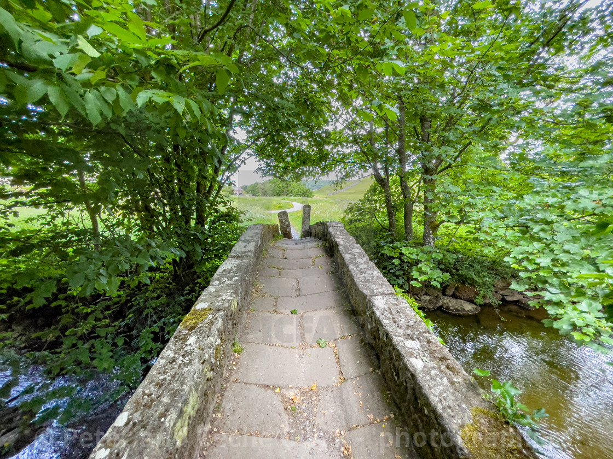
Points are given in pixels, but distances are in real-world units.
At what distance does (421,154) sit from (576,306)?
3.37m

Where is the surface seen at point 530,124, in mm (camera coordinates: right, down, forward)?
(3305, -1558, 3439)

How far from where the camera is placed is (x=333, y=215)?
8.71m

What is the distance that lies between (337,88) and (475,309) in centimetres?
667

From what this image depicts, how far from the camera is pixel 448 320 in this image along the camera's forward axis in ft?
19.6

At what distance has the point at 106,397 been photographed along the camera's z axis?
2.71 meters

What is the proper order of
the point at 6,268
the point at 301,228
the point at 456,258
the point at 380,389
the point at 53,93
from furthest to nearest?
the point at 301,228
the point at 456,258
the point at 6,268
the point at 380,389
the point at 53,93

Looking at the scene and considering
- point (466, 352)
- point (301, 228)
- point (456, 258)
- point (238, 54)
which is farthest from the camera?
point (301, 228)

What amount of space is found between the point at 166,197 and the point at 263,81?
187cm

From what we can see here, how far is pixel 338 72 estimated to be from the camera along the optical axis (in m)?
2.28

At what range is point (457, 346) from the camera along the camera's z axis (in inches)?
198

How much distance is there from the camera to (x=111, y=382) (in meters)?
2.85

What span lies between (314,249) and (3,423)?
4.45m

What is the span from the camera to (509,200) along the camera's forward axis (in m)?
3.71

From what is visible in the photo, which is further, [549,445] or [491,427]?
[549,445]

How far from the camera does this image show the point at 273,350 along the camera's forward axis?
208 cm

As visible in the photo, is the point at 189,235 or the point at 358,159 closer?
the point at 189,235

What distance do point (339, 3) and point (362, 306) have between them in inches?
99.0

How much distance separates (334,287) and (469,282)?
5190 millimetres

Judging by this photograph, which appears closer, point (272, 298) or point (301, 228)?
point (272, 298)

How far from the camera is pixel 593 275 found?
1.01 m

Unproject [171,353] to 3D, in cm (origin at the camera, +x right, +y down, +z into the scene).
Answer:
(-87, 80, 150)

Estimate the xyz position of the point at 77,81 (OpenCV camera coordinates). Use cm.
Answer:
(-93, -60, 94)
